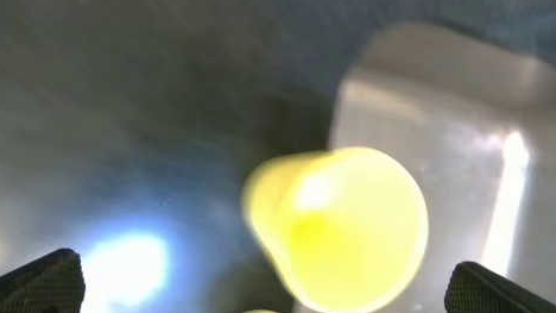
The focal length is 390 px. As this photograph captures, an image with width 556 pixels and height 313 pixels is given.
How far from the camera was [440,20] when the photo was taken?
1.015 ft

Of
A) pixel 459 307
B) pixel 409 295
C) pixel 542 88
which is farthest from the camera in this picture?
pixel 542 88

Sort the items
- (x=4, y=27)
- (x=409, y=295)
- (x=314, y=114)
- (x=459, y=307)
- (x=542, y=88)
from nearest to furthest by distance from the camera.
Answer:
(x=459, y=307)
(x=4, y=27)
(x=314, y=114)
(x=409, y=295)
(x=542, y=88)

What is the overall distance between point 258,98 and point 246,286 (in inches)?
4.84

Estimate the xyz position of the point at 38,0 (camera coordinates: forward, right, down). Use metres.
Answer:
(0.198, -0.129, -0.084)

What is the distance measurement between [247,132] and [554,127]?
0.296 meters

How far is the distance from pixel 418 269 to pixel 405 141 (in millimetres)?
101

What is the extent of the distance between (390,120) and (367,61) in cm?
4.7

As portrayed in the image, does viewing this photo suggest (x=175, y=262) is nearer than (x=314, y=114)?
Yes

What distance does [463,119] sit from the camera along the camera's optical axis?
1.071 ft

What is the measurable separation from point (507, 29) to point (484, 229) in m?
0.168

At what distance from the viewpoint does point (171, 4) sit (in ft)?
0.744

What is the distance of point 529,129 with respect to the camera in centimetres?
35.7

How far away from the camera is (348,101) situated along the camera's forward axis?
27.9cm

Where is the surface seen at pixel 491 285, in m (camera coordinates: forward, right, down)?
(0.085, 0.045, 0.027)

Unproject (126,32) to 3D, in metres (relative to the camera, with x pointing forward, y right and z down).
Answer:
(0.217, -0.088, -0.071)

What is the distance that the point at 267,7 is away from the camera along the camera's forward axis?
0.252 metres

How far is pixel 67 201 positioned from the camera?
206 millimetres

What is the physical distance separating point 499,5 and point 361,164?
0.755ft

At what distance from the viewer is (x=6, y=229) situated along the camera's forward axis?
0.634 ft

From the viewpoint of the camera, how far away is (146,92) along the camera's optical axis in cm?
22.2

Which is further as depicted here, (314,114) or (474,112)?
(474,112)

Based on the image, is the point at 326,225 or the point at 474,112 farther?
the point at 474,112
